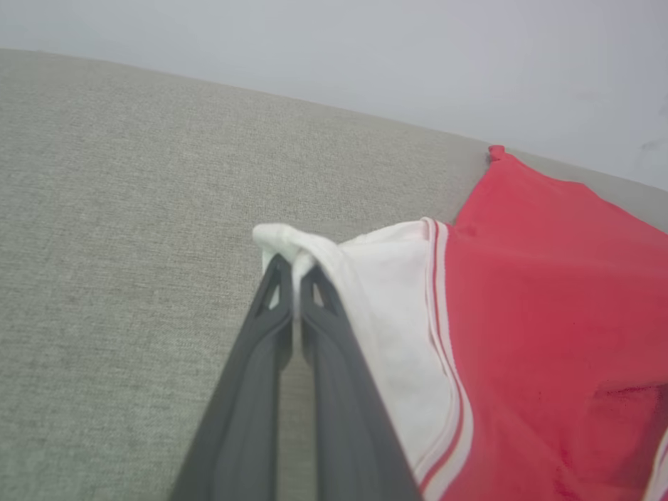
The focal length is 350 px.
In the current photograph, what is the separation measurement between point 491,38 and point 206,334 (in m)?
0.614

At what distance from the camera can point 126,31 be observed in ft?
1.558

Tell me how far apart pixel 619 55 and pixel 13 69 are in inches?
33.46

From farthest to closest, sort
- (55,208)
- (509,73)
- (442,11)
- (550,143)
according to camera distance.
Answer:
(550,143)
(509,73)
(442,11)
(55,208)

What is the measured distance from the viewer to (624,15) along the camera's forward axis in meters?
0.538

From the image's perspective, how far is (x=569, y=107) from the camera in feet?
2.091

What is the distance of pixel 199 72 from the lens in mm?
523

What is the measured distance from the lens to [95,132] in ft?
0.796

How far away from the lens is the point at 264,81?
543 mm

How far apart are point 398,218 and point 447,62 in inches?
16.86

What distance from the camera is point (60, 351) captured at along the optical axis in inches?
5.42

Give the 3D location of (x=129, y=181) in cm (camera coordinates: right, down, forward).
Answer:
(-13.3, -4.5, 21.5)

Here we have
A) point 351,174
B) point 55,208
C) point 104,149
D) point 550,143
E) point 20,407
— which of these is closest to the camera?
point 20,407

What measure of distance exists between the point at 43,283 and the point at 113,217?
0.052 m

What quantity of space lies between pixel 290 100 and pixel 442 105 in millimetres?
325

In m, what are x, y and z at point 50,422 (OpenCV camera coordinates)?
(-0.106, 0.065, 0.122)

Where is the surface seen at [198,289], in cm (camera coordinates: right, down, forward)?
(-7.0, 2.0, 17.6)

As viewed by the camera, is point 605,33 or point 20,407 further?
point 605,33

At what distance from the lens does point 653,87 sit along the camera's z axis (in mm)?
627

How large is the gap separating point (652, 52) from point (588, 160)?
20.7 cm

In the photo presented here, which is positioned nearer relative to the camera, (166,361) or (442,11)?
(166,361)

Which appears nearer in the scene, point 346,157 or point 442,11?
point 346,157

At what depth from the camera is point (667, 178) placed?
2.530 ft
